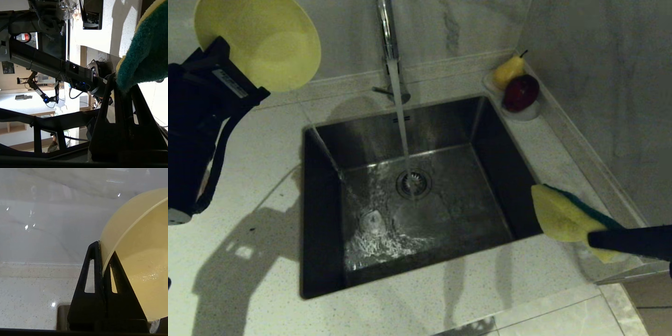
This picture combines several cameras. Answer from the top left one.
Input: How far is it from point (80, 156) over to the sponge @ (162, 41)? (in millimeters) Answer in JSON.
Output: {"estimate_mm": 226}
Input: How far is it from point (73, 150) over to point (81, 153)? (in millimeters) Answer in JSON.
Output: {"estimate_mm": 15}
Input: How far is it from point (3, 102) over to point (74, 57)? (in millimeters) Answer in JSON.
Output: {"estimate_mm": 2577}
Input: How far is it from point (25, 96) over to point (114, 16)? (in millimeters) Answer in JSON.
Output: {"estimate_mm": 3148}
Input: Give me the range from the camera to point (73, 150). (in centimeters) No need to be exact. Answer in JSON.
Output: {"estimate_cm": 25}
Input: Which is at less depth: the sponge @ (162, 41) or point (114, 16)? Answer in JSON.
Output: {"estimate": "sponge @ (162, 41)"}
